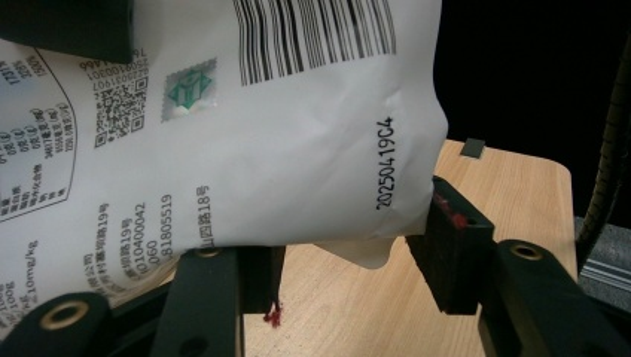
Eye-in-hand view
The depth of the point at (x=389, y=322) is 0.193 m.
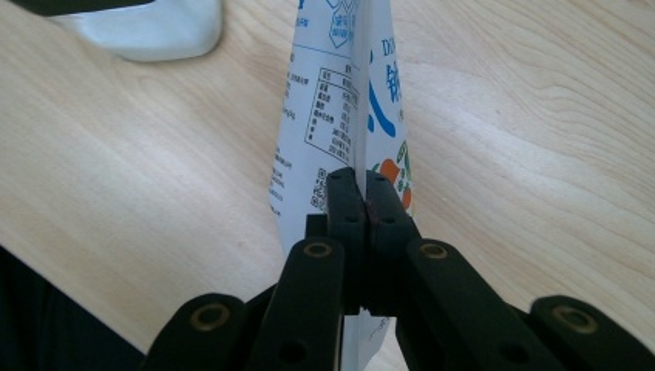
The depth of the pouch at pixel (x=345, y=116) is 0.128 m.
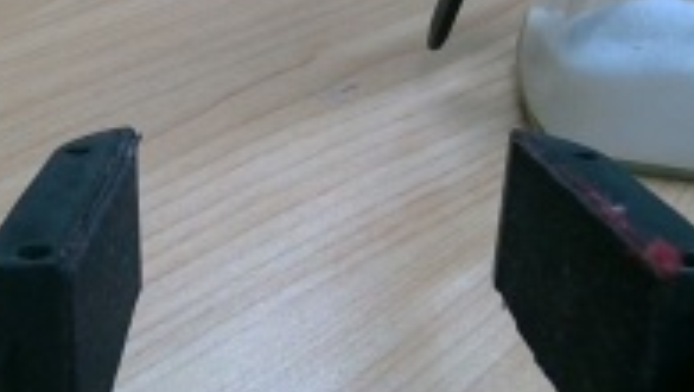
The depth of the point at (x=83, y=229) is 0.075 m.
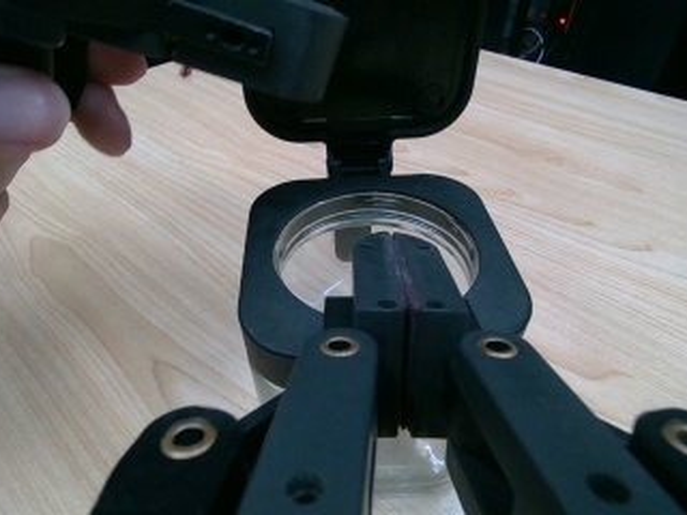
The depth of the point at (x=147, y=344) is 0.209 m.
